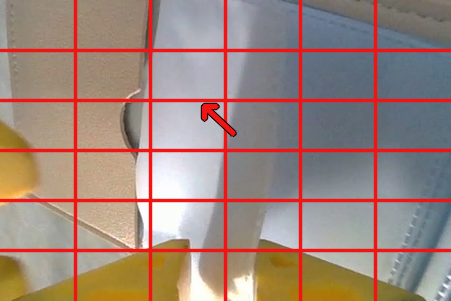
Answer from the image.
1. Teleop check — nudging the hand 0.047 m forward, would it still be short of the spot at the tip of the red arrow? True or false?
false
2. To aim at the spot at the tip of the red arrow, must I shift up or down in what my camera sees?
That's a move up.
